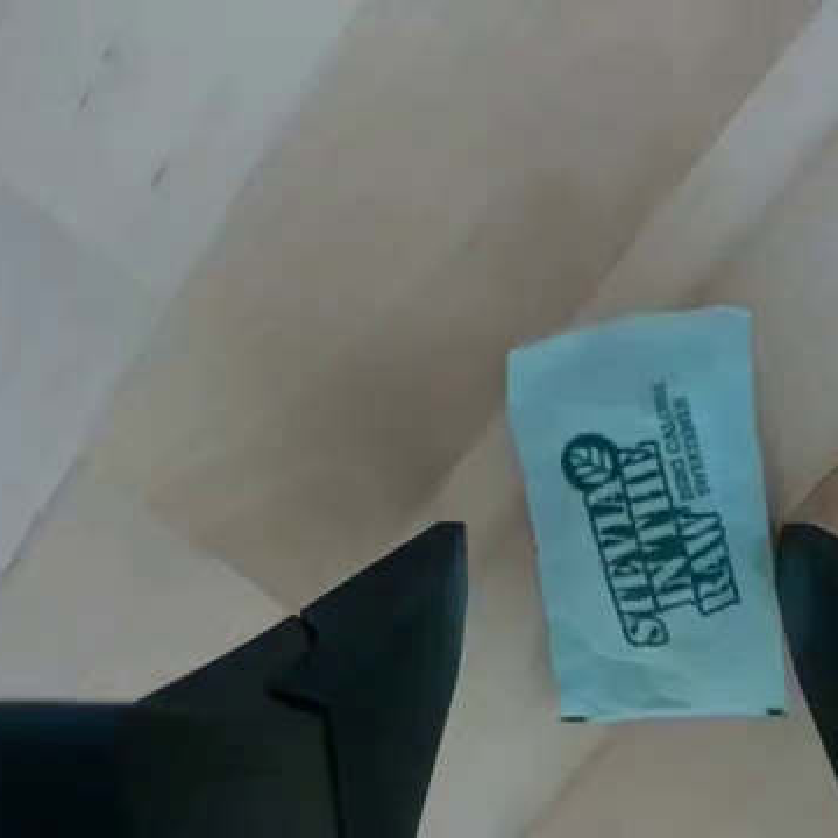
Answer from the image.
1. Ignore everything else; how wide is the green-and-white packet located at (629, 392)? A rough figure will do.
Roughly 0.03m.
